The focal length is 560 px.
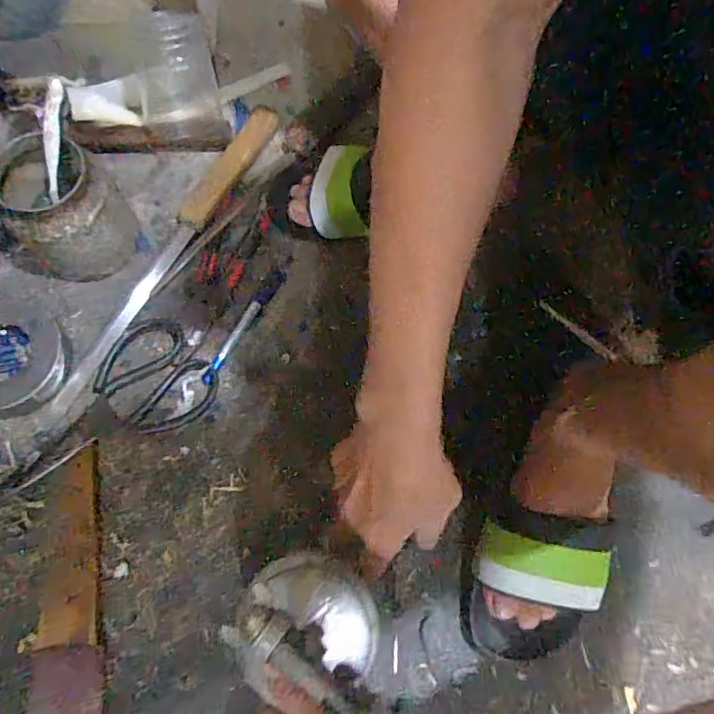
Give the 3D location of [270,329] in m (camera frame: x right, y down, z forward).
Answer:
(-0.086, -0.028, 0.552)

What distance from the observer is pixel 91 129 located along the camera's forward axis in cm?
57.8

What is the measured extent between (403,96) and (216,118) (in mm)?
430

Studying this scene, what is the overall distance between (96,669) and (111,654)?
0.015 m

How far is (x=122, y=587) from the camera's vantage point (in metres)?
0.474

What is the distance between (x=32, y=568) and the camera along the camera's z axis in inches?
18.76

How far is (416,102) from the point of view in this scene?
0.258m

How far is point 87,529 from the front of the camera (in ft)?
1.593

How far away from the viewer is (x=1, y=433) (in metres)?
0.508

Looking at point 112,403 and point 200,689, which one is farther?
point 112,403

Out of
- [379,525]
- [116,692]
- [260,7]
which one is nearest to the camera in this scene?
[379,525]

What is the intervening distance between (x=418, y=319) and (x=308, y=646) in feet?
0.601

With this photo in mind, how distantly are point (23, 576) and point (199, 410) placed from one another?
7.86 inches

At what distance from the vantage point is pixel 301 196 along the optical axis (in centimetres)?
57.6

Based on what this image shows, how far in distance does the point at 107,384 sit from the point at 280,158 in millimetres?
300

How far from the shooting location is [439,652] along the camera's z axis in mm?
479

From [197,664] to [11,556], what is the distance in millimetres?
186

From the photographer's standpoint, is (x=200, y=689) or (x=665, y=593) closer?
(x=200, y=689)

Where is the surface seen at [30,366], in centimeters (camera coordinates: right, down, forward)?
(-31.3, 0.9, 52.5)

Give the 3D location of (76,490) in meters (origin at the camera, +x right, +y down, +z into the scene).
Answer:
(-0.249, 0.118, 0.491)

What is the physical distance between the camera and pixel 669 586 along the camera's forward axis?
0.508 meters

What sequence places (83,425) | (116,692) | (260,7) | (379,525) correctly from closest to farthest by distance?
1. (379,525)
2. (116,692)
3. (83,425)
4. (260,7)

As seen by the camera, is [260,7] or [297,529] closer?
[297,529]
